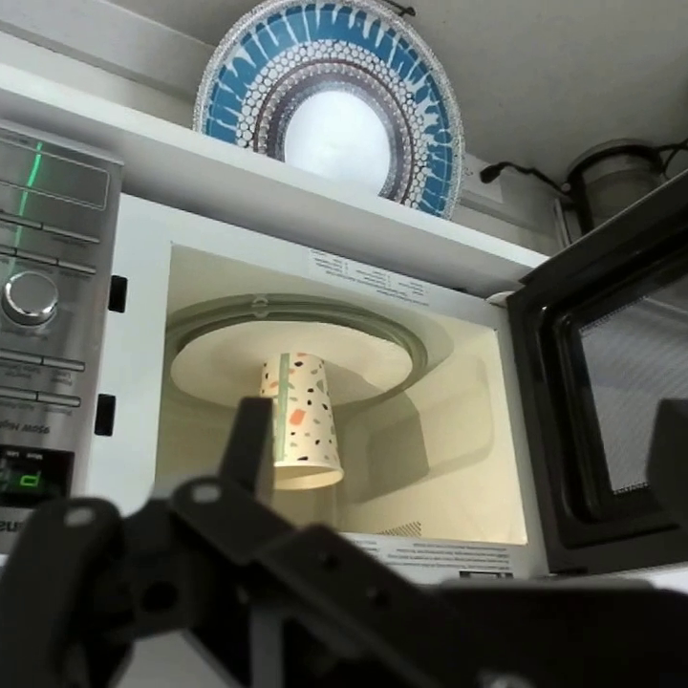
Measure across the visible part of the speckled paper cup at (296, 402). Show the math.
Actual size ≈ 12.9 cm
Edges: (289, 351), (310, 489)
Size in the image = √((310 - 289)² + (489 - 351)²) = 140 px
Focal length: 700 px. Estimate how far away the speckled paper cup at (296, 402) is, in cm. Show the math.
Depth = focal length · actual size / size in the image = 700 · 12.9 / 140 = 64.5 cm
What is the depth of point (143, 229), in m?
0.491
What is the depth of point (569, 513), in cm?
55.1
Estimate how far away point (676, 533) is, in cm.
46.7
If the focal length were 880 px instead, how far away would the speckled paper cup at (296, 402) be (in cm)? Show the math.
Depth = focal length · actual size / size in the image = 880 · 12.9 / 140 = 81.1 cm
